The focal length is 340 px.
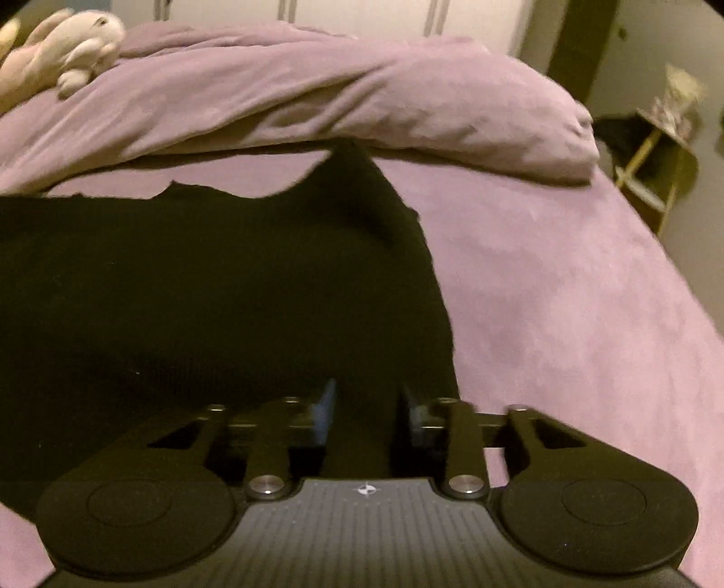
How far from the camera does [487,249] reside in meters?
0.29

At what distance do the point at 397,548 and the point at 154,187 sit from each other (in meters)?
0.41

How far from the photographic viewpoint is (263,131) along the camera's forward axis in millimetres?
365

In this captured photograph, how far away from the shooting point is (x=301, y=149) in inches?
15.38

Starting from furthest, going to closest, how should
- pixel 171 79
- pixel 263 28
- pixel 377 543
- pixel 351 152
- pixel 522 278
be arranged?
pixel 263 28, pixel 171 79, pixel 522 278, pixel 351 152, pixel 377 543

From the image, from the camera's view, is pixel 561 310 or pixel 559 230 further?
pixel 559 230

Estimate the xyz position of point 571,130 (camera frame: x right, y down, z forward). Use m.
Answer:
(0.306, -0.267, 0.392)

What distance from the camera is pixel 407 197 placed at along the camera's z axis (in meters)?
0.34

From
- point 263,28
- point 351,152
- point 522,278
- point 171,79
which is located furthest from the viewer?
point 263,28

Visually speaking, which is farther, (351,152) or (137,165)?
(137,165)

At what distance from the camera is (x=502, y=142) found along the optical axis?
0.38m

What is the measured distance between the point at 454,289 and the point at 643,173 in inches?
84.01

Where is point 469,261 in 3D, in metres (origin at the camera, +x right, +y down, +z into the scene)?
(0.087, -0.040, 0.279)

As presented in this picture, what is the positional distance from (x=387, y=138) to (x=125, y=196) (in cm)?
32.6

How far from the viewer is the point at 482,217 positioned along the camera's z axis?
13.12 inches

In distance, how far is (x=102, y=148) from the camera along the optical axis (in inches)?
12.17

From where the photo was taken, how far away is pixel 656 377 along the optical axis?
225mm

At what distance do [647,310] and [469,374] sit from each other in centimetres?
26.8

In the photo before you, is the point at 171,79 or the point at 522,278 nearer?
the point at 522,278

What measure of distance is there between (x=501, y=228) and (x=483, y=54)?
33.0 centimetres

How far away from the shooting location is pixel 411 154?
0.41m

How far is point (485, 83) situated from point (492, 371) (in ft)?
1.28

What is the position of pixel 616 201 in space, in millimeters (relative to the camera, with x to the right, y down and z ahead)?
(463, -198, 483)
